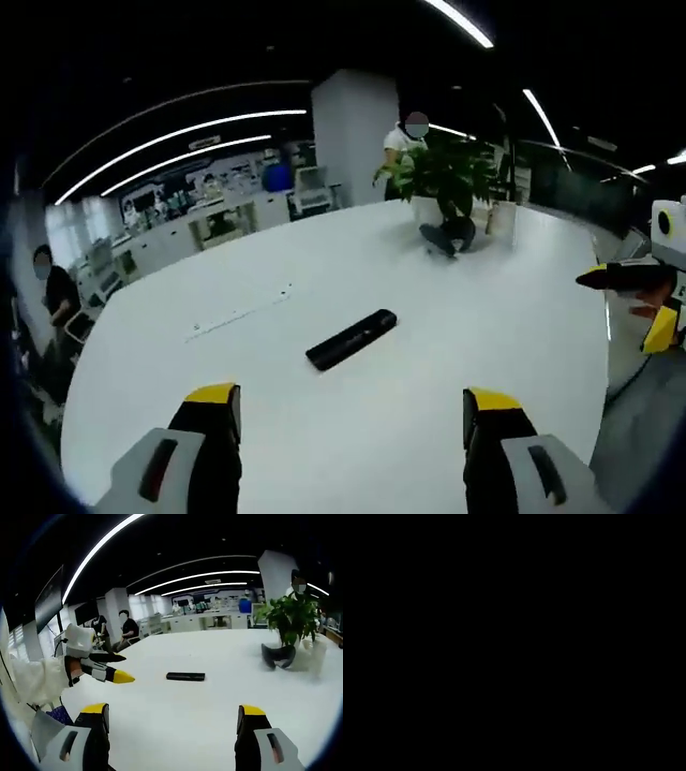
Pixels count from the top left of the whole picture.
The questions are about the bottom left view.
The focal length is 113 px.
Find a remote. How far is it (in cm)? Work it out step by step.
Location: (184, 675)
Opposite edges: (165, 676), (205, 677)
Span in pixels = √((205 - 165)² + (677 - 676)²) = 40 px
True span ≈ 15.0 cm
Depth = focal length · true span / span in pixels = 113 · 15.0 / 40 = 42.4 cm
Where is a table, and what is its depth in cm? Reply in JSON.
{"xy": [177, 653], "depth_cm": 66.2}
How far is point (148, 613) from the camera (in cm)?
454.4
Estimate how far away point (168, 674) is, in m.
0.442
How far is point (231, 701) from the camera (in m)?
0.260
